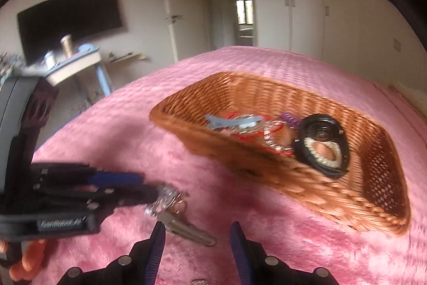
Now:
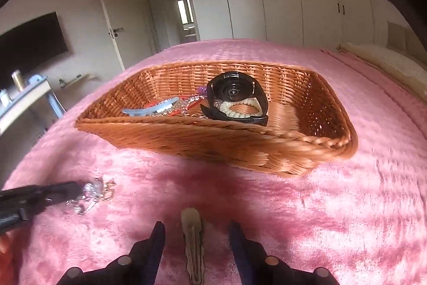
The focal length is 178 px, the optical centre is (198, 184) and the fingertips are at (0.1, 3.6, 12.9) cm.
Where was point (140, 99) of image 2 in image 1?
[216, 103]
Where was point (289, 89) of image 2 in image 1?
[359, 137]
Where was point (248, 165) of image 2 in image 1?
[323, 212]
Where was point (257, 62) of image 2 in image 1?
[337, 102]
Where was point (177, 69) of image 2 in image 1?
[259, 83]
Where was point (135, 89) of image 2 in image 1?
[213, 91]
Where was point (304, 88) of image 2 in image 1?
[373, 142]
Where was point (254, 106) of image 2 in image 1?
[332, 149]
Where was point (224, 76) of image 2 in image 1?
[320, 118]
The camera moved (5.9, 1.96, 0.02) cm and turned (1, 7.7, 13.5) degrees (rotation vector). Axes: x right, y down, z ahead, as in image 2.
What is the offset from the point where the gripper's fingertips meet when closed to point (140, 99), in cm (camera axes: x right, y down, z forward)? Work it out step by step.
In image 1: (216, 103)
Lens distortion: too large to triangulate
Depth by eye ≈ 25.4 cm
Right of the camera ≈ -9.5 cm
Down from the camera ≈ -13.8 cm
From the fingertips = (right, down, depth) - fingertips = (-9.5, -13.8, 25.4) - (0.1, 3.6, 12.9) = (-9.6, -17.4, 12.5) cm
Between the fingers? no
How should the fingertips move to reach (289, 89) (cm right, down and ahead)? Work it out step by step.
In image 1: (359, 137)
Lens distortion: too large to triangulate
Depth by eye ≈ 20.2 cm
Right of the camera ≈ 12.9 cm
Down from the camera ≈ -13.3 cm
From the fingertips = (right, down, depth) - fingertips = (12.9, -13.3, 20.2) - (0.1, 3.6, 12.9) = (12.8, -16.9, 7.3) cm
Between the fingers? no
